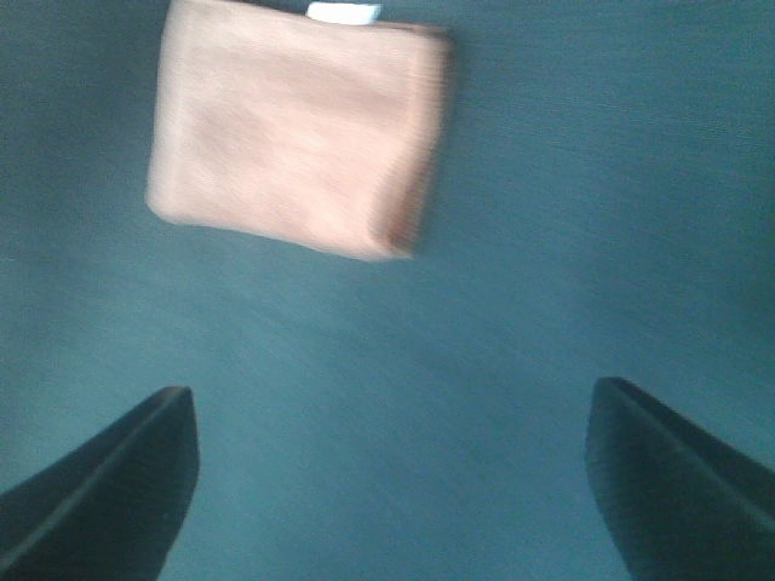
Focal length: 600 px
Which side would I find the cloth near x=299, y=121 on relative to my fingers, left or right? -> left
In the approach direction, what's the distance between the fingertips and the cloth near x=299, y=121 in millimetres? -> 285 millimeters or so.
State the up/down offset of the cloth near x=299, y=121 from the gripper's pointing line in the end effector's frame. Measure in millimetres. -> Moving 24 millimeters up aligns it.
